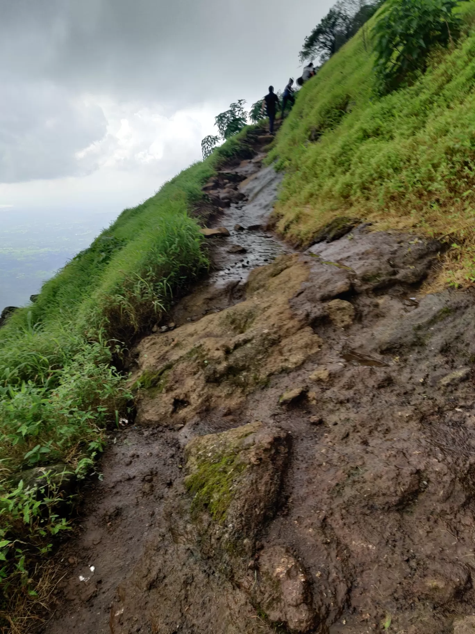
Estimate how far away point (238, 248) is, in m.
6.824
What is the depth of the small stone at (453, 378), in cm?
281.8
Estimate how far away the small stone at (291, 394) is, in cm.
318.2
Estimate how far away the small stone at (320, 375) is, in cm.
326.8
